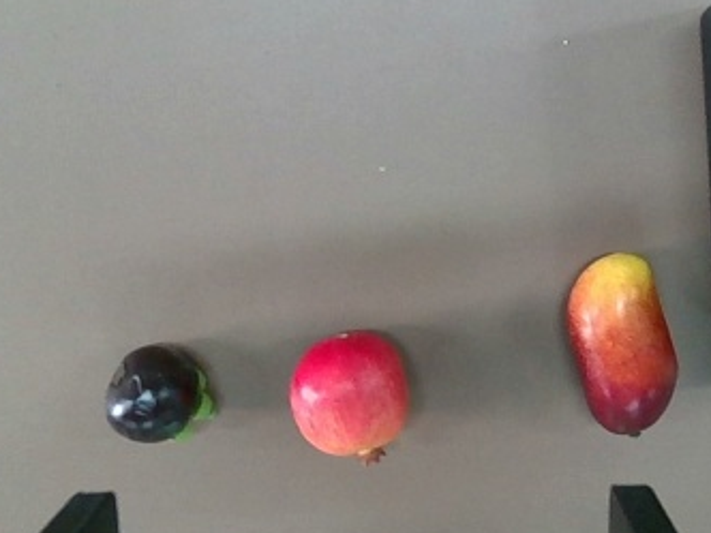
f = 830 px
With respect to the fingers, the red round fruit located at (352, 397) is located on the left.
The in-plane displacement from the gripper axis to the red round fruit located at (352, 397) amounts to 0.034m left and 0.095m down.
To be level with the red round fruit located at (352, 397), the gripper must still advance 0.346m.
